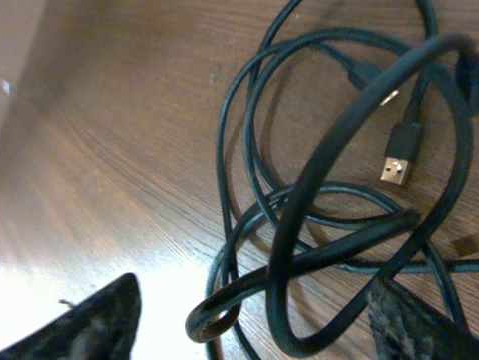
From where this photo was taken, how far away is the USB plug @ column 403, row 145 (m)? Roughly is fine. 0.17 m.
